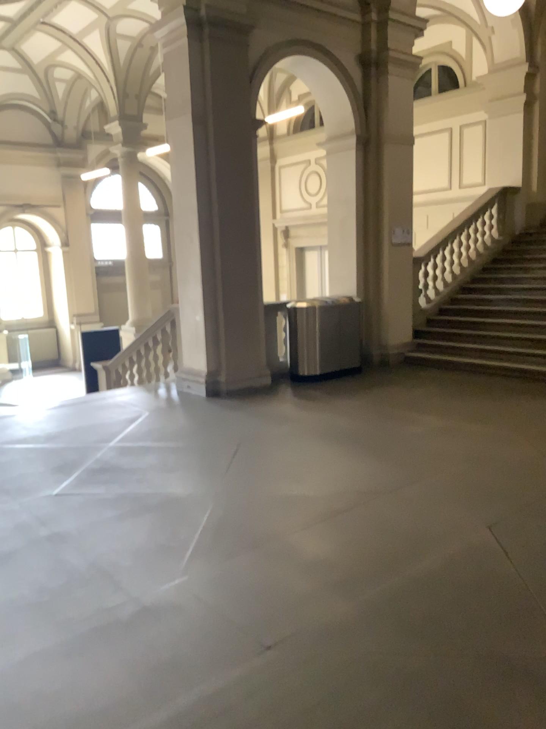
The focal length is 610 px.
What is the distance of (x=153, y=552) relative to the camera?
3307mm

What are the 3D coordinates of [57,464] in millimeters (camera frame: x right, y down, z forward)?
(-1684, 843, 4781)

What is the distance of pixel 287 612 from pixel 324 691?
531 mm

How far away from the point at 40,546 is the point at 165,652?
51.8 inches

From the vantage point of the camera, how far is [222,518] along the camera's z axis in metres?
3.71

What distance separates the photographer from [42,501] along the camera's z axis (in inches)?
160

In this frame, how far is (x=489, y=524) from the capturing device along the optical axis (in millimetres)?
3492

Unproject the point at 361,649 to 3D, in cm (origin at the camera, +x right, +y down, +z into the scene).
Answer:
(36, 117, 243)

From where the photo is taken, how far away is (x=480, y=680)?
2230 mm

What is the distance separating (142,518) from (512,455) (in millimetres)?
2740

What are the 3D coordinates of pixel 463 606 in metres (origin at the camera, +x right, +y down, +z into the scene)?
(0.85, 1.10, 2.70)

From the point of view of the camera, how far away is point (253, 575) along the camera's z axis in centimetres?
304

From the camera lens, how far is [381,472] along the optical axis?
172 inches

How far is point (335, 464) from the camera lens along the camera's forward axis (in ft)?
15.1

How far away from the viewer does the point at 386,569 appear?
9.99ft

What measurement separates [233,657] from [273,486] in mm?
1822
